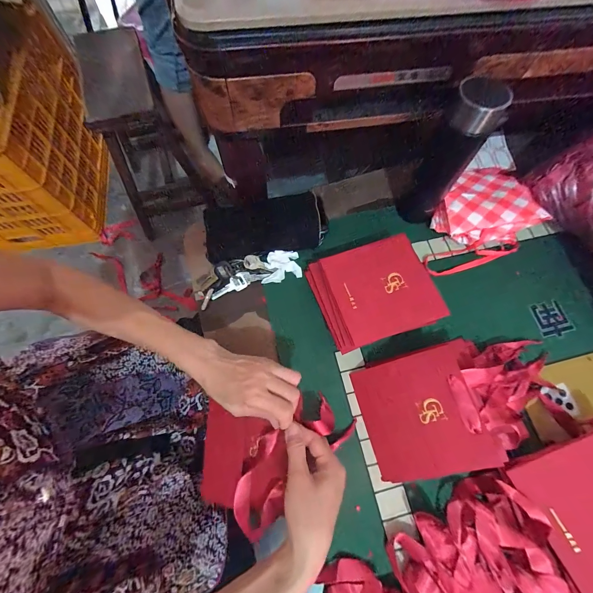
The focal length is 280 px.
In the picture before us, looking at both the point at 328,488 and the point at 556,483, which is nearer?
the point at 328,488

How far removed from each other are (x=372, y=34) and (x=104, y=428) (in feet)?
1.888

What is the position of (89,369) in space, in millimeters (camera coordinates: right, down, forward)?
(-312, 111, 422)

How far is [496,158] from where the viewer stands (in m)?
0.578

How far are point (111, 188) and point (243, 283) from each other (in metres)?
0.987

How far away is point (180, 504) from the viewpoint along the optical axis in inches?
16.82

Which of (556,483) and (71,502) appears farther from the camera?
(556,483)

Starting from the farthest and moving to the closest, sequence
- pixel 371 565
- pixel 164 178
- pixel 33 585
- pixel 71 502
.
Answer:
pixel 164 178, pixel 371 565, pixel 71 502, pixel 33 585

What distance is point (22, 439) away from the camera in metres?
0.257

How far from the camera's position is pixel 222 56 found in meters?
0.290

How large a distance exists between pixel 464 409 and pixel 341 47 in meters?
0.426

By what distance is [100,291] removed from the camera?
335mm

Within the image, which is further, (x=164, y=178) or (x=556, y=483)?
(x=164, y=178)

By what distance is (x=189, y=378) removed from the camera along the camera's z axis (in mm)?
509

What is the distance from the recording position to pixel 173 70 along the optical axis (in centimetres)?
79.4

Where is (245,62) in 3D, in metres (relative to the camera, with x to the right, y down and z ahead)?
(-0.054, -0.247, 0.295)

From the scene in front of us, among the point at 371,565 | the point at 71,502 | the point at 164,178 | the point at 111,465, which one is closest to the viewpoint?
the point at 71,502

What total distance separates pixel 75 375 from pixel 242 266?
0.946 ft

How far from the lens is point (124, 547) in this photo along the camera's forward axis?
369 millimetres

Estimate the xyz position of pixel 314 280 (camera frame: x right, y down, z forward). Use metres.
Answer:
(0.029, -0.025, 0.439)

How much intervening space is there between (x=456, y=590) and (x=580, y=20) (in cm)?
63.5

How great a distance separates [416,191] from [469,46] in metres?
0.199

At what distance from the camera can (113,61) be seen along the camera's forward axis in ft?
2.729
